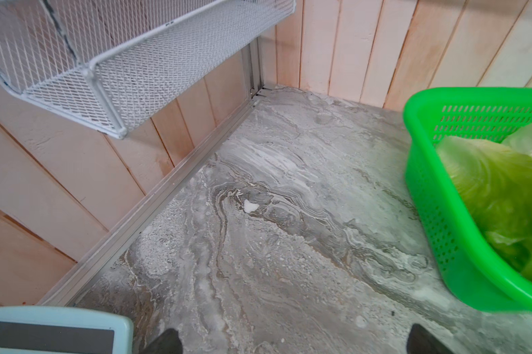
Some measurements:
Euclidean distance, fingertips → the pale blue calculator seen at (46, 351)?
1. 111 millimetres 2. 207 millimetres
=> 2. 207 millimetres
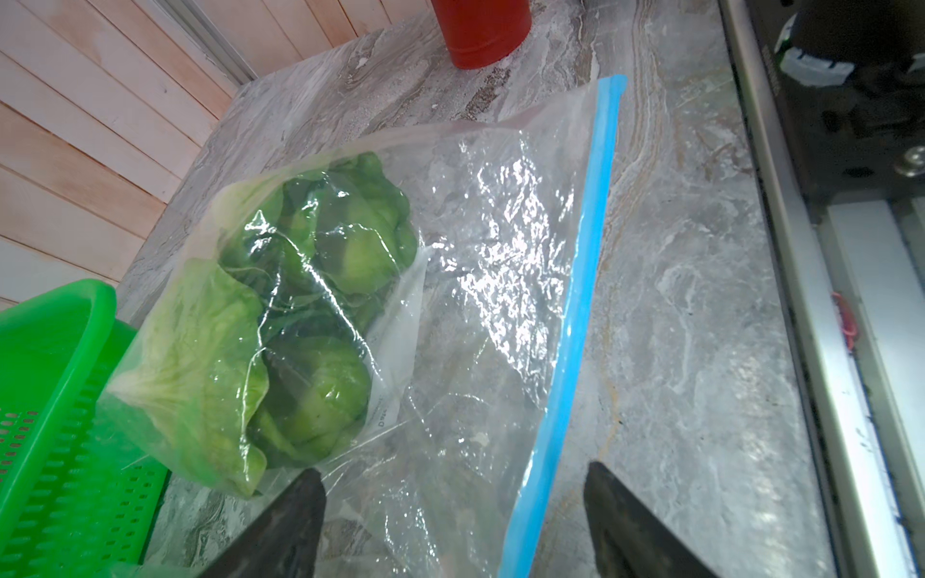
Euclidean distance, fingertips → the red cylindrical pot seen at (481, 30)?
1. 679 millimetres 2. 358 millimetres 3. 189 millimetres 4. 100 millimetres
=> 2. 358 millimetres
